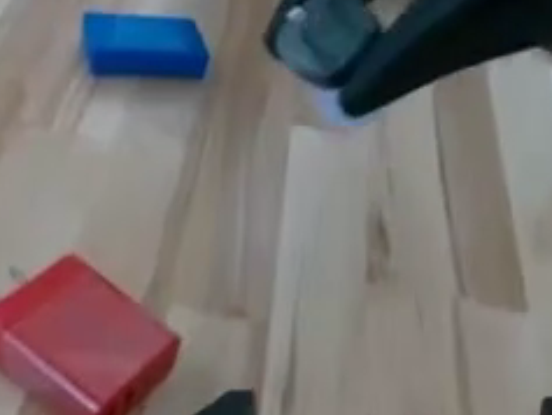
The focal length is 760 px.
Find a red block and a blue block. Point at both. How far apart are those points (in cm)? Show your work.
Red block: at (75, 339), depth ≈ 26.9 cm
Blue block: at (136, 45), depth ≈ 39.9 cm
Gap across the image ≈ 15.1 cm
Depth gap = 39.9 - 26.9 = 13.0 cm
Total distance = √(gap across the image² + depth gap²) = √(15.1² + 13.0²) = 19.9 cm
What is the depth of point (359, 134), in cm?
44.1
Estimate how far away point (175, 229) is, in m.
0.352
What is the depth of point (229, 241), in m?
0.358
